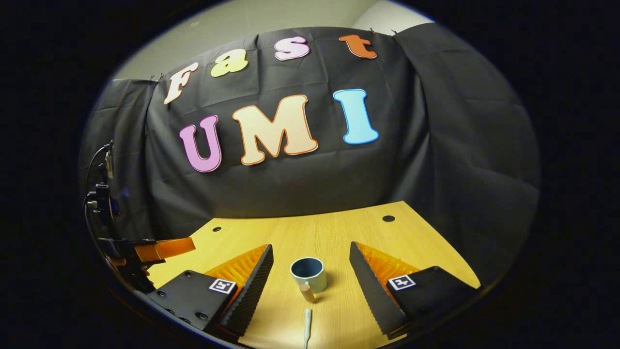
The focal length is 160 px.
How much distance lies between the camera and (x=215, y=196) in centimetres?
75.8

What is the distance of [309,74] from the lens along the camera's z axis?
2.072 ft

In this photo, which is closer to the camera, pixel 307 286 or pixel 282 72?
pixel 307 286

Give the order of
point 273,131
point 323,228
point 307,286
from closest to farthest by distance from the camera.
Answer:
1. point 307,286
2. point 323,228
3. point 273,131

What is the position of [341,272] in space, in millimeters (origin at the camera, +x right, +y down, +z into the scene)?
(90, 295, 359)

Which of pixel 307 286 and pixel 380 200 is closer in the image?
pixel 307 286

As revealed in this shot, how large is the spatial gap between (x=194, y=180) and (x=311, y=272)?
2.730 feet

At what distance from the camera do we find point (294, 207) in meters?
0.77

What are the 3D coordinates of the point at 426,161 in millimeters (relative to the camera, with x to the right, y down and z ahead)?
(644, -110, 671)

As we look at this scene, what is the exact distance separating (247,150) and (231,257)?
0.54 metres

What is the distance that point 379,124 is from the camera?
2.164 feet

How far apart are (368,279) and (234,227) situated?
0.80m

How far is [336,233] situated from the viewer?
22.28 inches

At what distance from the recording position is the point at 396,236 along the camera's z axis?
44.9 centimetres

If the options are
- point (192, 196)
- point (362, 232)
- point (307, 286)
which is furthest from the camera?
point (192, 196)

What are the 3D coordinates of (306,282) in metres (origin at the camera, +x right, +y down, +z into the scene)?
(-0.005, 0.249, 0.264)

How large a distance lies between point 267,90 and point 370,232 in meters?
0.86

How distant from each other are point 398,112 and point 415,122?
122 mm

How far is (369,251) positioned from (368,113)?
732mm

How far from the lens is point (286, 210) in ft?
2.55

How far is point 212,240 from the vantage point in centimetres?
59.6

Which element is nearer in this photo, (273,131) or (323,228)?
(323,228)

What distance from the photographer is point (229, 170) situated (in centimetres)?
72.3
